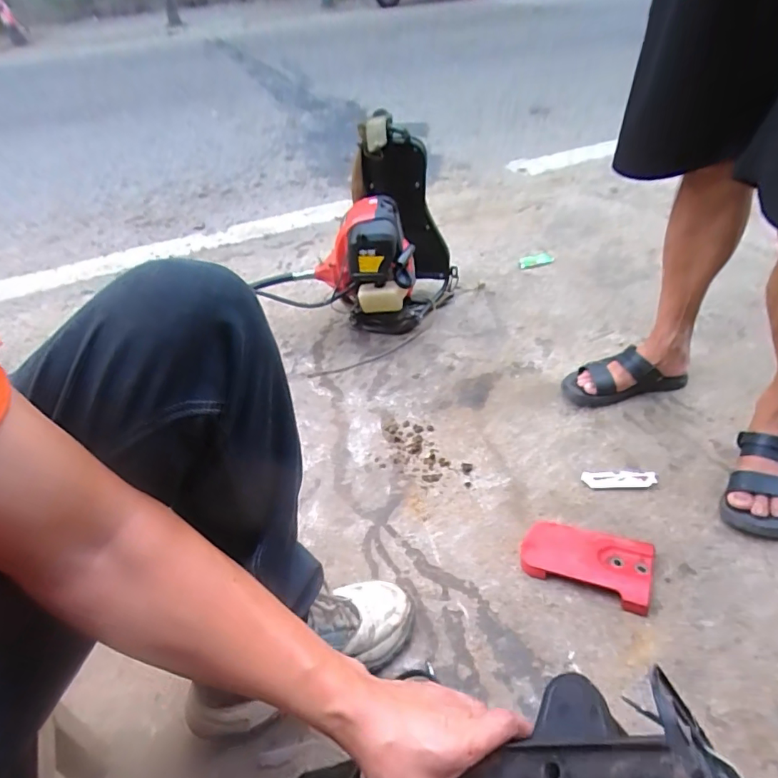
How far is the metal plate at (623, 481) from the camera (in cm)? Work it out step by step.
Opposite edges: (580, 480), (657, 479)
Physical size: about 13.0 cm
Apparent size = sqrt((657 - 580)^2 + (480 - 479)^2) = 77 px
Focal length: about 480 px
Distance = focal length * physical size / apparent size = 480 * 13.0 / 77 = 81.0 cm
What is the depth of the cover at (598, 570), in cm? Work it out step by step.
Opposite edges: (519, 550), (653, 581)
Physical size: about 19.4 cm
Apparent size = sqrt((653 - 519)^2 + (581 - 550)^2) = 138 px
Distance = focal length * physical size / apparent size = 480 * 19.4 / 138 = 67.5 cm
